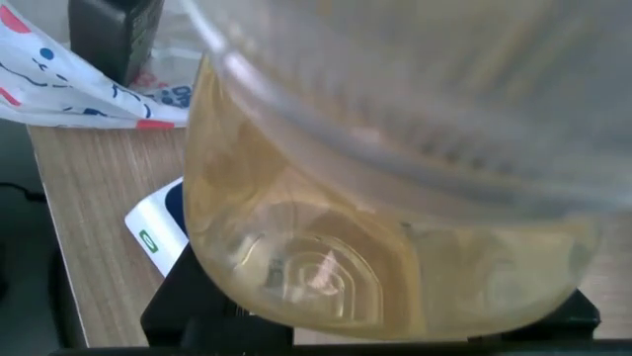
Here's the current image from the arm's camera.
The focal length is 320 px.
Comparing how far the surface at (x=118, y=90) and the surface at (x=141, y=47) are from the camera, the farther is the surface at (x=141, y=47).
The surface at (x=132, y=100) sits 8.5 inches from the camera.
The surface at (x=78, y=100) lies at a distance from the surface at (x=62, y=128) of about 0.9 inches.
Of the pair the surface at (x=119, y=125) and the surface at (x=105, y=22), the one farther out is the surface at (x=119, y=125).
